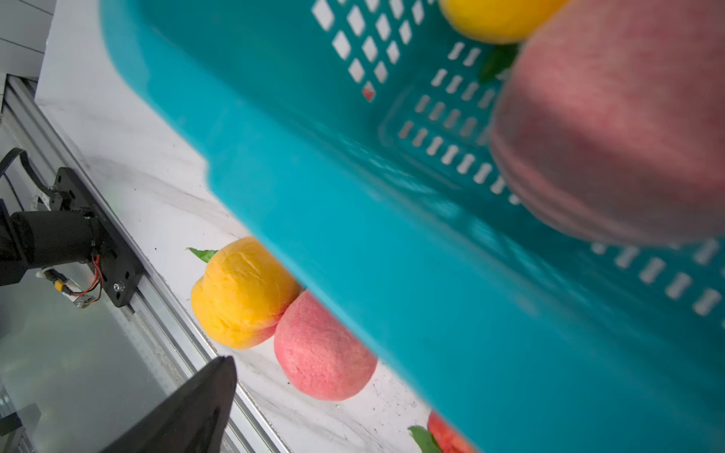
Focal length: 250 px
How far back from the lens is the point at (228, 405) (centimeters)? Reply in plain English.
The distance between the lens and the point at (228, 405) is 9.3 centimeters.
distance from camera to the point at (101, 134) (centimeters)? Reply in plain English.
The estimated depth of the point at (101, 134) from the camera is 32.1 centimeters.
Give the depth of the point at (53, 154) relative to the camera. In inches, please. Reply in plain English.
Looking through the camera, the point at (53, 154) is about 14.5 inches away.
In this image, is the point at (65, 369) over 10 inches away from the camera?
Yes
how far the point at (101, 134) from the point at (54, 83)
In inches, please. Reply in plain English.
Straight-line distance, the point at (101, 134) to the point at (54, 83): 5.0 inches.
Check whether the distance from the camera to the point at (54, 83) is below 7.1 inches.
No
